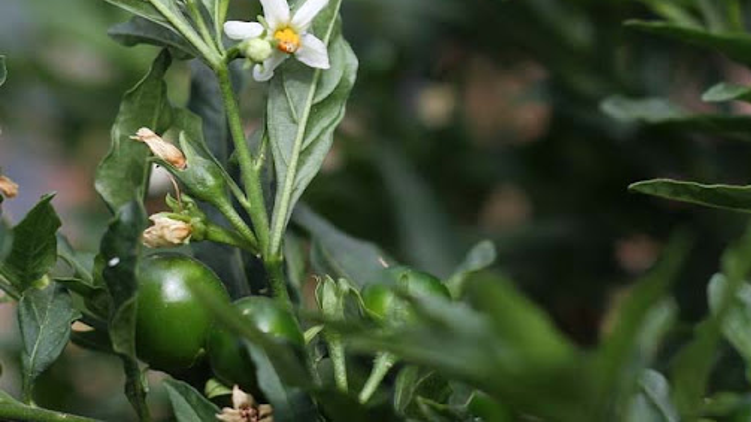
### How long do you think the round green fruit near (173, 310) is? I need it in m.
Approximately 0.016 m

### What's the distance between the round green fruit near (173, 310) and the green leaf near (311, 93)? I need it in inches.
Approximately 1.5 in

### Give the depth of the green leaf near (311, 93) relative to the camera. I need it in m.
Approximately 0.247 m

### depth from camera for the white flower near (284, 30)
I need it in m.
Approximately 0.243 m

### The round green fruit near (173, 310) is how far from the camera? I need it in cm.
Approximately 23.0 cm

